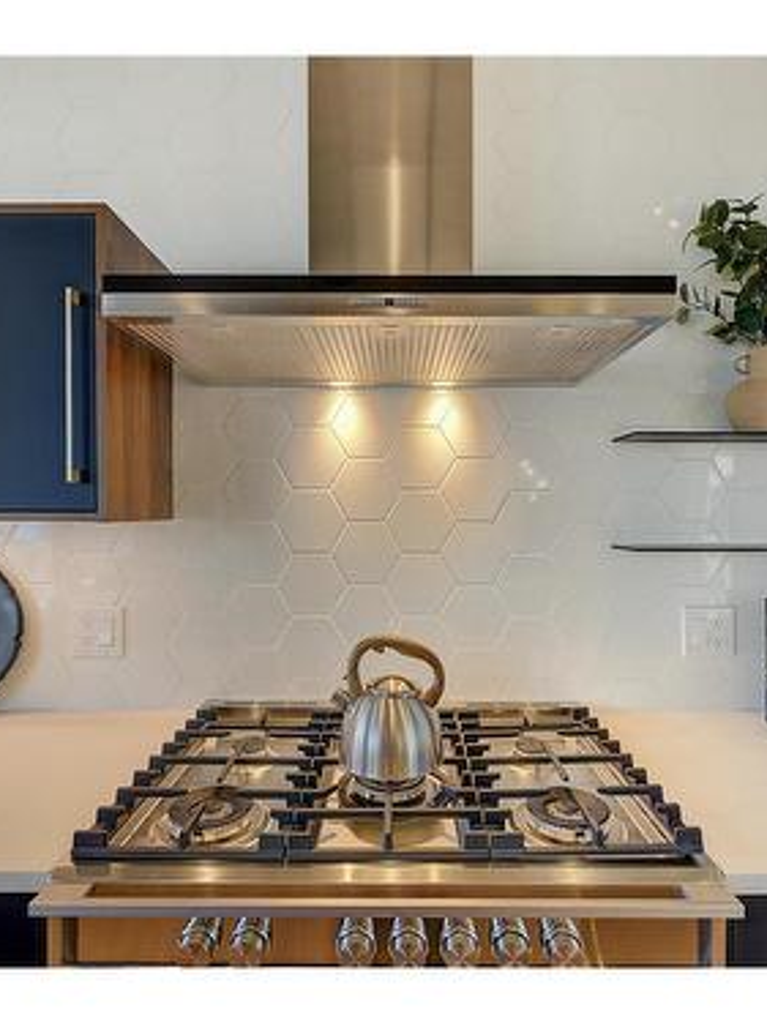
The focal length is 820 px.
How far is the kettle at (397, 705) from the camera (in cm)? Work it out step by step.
Opposite edges: (391, 635), (391, 791)
True size ≈ 24.5 cm
Apparent size = 791 − 635 = 156 px
Depth = focal length × true size ÷ apparent size = 820 × 24.5 ÷ 156 = 128.8 cm
